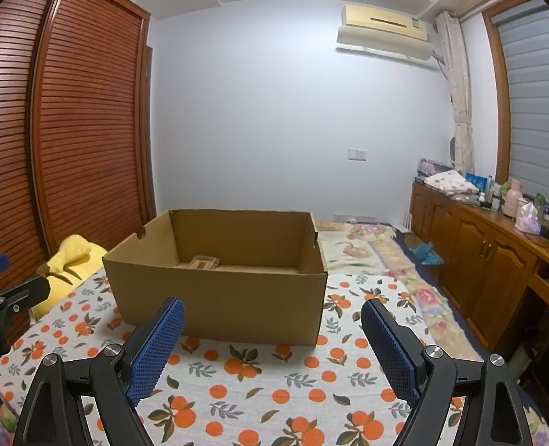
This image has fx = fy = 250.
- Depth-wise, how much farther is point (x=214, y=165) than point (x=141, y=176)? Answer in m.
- 0.95 m
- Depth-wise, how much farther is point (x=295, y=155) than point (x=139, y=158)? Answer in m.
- 0.91 m
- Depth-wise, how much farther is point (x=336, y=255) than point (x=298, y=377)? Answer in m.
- 0.93 m
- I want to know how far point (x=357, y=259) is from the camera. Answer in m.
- 1.14 m
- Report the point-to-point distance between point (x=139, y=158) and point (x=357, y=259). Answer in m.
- 1.29 m
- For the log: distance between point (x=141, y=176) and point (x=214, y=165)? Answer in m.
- 1.01 m
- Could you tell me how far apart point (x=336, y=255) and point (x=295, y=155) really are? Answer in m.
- 1.21 m
